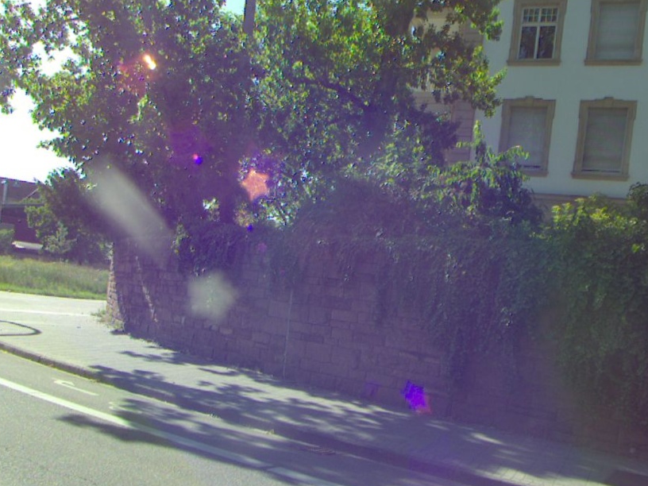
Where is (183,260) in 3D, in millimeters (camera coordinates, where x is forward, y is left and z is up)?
(16450, 2973, -376)

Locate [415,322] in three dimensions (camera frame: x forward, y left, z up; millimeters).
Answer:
(11813, -1381, -1168)

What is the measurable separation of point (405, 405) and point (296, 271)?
3.20 m

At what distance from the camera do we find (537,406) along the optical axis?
10504mm

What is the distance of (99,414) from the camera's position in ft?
29.3

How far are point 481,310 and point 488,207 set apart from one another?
4.47 m

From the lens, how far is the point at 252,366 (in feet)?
47.1

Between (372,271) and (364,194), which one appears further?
(364,194)

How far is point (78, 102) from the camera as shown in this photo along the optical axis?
23.0m

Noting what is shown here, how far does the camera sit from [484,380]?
434 inches

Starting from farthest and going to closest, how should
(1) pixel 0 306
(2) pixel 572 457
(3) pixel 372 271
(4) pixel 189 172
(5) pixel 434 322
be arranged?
(1) pixel 0 306 > (4) pixel 189 172 > (3) pixel 372 271 > (5) pixel 434 322 > (2) pixel 572 457

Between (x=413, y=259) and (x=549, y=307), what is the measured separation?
223 cm

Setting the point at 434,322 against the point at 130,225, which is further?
the point at 130,225

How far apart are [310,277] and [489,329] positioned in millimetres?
3654

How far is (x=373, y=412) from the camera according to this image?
36.6 feet

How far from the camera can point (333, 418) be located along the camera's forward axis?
33.8 ft

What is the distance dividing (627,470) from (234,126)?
10681 mm

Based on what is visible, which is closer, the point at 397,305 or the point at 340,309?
the point at 397,305

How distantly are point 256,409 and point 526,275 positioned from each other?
13.2 feet

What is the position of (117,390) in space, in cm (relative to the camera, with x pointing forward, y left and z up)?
(1139, 306, -210)

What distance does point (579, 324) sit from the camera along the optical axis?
10.0 metres

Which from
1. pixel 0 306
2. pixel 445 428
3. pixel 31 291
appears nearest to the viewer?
pixel 445 428

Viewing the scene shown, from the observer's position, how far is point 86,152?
21.0m
